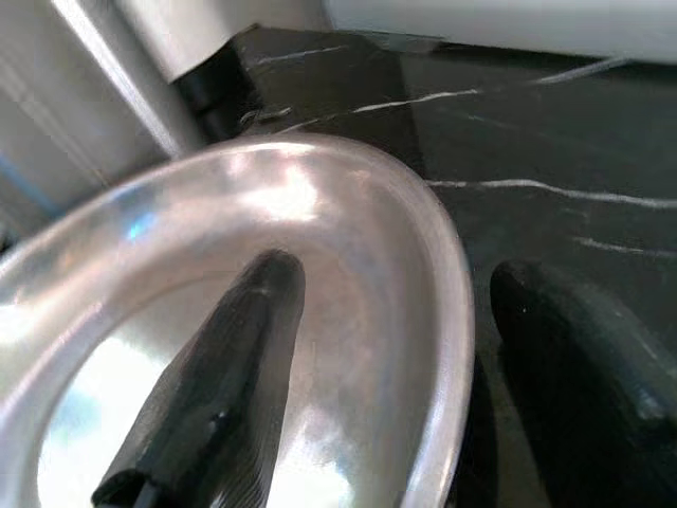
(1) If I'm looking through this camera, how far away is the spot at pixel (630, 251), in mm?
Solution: The camera is 122 mm from the spot at pixel (630, 251).
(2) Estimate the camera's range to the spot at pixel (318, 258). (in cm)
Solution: 15.7 cm from the camera.
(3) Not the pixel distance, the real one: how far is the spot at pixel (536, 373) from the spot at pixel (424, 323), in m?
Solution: ~0.027 m
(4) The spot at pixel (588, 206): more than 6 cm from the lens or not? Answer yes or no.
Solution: Yes.
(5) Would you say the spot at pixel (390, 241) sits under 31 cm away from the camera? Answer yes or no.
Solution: Yes.
